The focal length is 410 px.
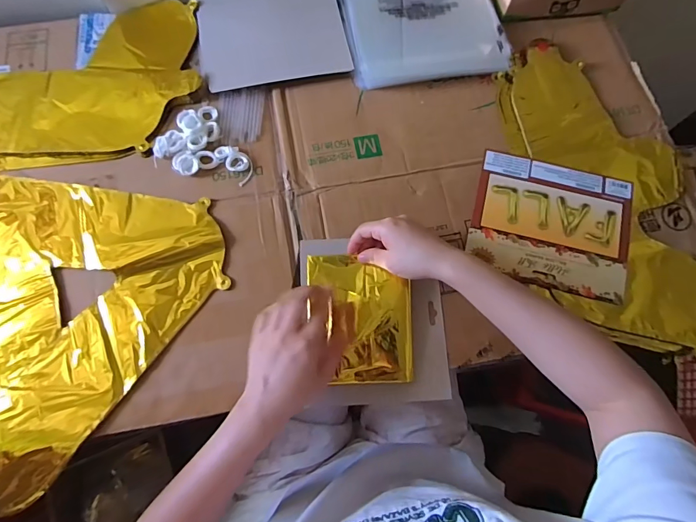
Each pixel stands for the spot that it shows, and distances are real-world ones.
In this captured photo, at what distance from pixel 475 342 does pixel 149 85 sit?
539 mm

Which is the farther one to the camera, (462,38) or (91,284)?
(462,38)

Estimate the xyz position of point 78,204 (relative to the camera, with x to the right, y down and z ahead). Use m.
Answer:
(-0.334, -0.070, 0.510)

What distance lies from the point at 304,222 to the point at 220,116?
0.190 meters

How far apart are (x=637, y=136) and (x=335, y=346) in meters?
0.505

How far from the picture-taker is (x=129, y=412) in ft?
1.477

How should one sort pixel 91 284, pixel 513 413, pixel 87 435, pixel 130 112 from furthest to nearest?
pixel 513 413 → pixel 130 112 → pixel 91 284 → pixel 87 435

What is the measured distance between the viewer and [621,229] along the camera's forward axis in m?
0.511

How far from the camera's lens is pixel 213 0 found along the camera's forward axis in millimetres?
592

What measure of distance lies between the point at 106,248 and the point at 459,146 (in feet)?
1.506

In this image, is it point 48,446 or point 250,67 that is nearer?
point 48,446

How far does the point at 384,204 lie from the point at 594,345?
275mm

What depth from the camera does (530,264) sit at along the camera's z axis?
0.496 meters

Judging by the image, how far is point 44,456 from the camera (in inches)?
17.26

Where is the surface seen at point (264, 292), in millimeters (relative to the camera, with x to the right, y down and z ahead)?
(-99, 37, 484)

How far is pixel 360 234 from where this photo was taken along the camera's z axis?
1.509ft

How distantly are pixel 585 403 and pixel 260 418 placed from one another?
0.308 m

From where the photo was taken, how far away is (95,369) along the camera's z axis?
1.490ft

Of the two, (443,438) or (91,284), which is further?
(443,438)

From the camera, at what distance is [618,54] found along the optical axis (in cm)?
59.1

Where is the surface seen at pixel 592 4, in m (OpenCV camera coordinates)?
(0.355, -0.371, 0.592)

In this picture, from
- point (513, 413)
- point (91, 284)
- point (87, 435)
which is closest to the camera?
point (87, 435)

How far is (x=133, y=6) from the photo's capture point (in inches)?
23.51
